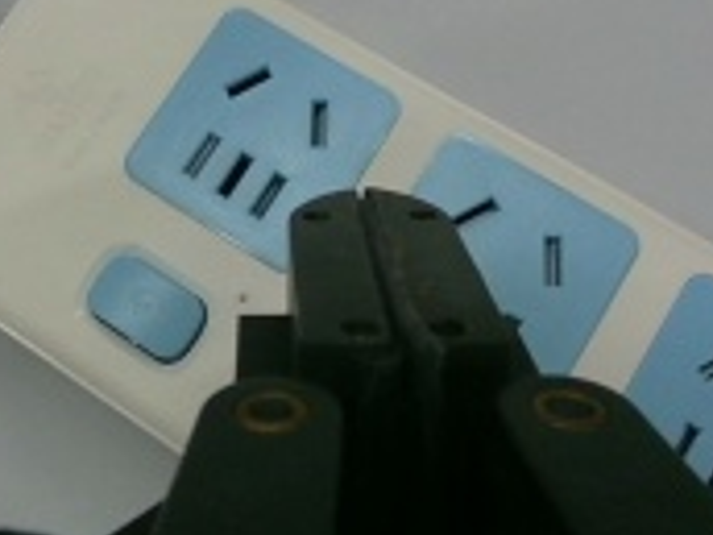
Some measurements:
**Question:** depth from camera for the surface at (151, 454)
Measure in mm. Digits only.
**Answer:** 164

**Question:** Compared with the surface at (516, 80), is the surface at (628, 205) farther from the camera? Write 1 for yes and 0 for no.
**Answer:** 0

**Question:** What's the camera's distance to the surface at (412, 259), in mm? Digits only.
**Answer:** 93

**Question:** How far is it from the surface at (184, 238) over to the surface at (628, 205), in mm? Digits only.
**Answer:** 69

**Question:** What depth would a depth sensor at the camera report for the surface at (184, 238), in mm? Digits only.
**Answer:** 141

**Question:** Length of the straight line joining the surface at (300, 105) and the surface at (516, 80), in mm? Digits only.
**Answer:** 52

